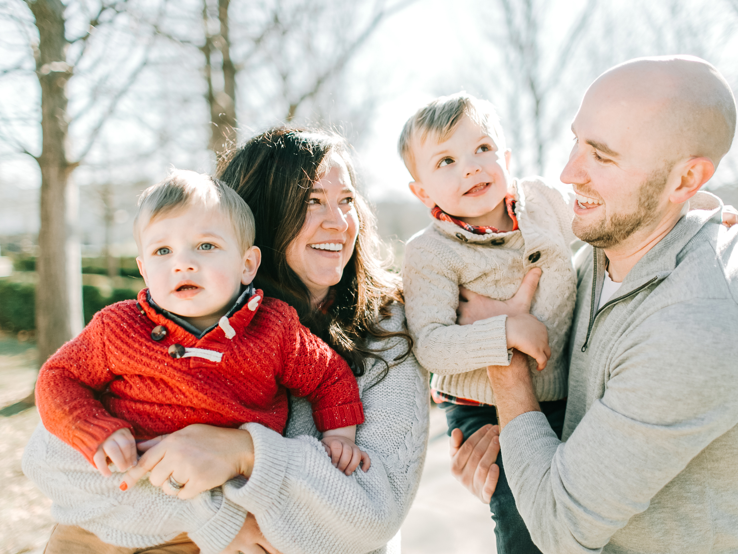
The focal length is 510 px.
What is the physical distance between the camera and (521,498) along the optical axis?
1660 millimetres

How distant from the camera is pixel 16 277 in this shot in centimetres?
1265

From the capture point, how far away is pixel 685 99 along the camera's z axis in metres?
1.60

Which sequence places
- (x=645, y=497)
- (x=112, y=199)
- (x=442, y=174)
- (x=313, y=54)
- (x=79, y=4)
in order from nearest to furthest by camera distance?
(x=645, y=497) < (x=442, y=174) < (x=79, y=4) < (x=313, y=54) < (x=112, y=199)

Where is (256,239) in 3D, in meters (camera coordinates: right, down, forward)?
(-0.48, -0.16, 2.20)

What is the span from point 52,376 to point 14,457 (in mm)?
4412

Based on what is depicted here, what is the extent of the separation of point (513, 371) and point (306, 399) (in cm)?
82

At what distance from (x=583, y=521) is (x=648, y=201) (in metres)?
1.04

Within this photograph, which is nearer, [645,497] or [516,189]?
[645,497]

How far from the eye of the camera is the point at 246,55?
6.59 meters

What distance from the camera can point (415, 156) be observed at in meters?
2.53

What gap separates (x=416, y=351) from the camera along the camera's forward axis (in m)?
2.15

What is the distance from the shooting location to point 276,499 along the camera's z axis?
1.59m

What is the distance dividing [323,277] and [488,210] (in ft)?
2.70

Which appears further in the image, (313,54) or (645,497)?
(313,54)

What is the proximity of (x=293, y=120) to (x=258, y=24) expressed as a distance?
125 centimetres

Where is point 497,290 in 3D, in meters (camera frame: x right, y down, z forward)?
(0.59, 0.06, 2.31)

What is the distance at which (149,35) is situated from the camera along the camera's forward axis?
5684 mm

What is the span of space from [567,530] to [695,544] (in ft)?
1.38

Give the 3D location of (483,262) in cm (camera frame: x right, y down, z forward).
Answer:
(52, -7, 229)

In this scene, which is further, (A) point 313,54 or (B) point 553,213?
(A) point 313,54

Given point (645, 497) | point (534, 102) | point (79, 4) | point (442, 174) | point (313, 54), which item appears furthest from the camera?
point (534, 102)

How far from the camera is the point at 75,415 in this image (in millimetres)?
1607
